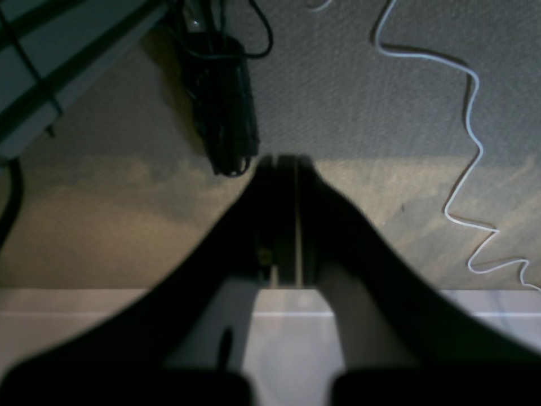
> What's the spatial distance between the spot at [82, 61] and the spot at [422, 168]?
(a) 0.755 m (b) 1.538 m
(a)
> What's the distance to the spot at [280, 331] from the camera position?
(a) 0.587 m (b) 2.237 m (c) 1.146 m
(c)
> Find out if the spot at [106, 154] is farther than 0.3 m from the camera
(a) No (b) Yes
(b)
> distance from the spot at [50, 264] to the spot at [255, 96]?
(a) 0.547 m (b) 0.974 m
(b)
> I need the actual distance from the spot at [106, 154] to the spot at [280, 331], not the on-screen one.
(a) 0.397 m (b) 3.524 m (c) 1.703 m (d) 0.823 m
(d)
> Please report how much more distance separates the camera from the spot at [255, 96] than from the spot at [82, 61].
(a) 0.171 m (b) 0.690 m (c) 0.434 m (d) 0.273 m
(c)
> the spot at [422, 168] vs the spot at [50, 264], which is further away
(a) the spot at [422, 168] (b) the spot at [50, 264]
(b)
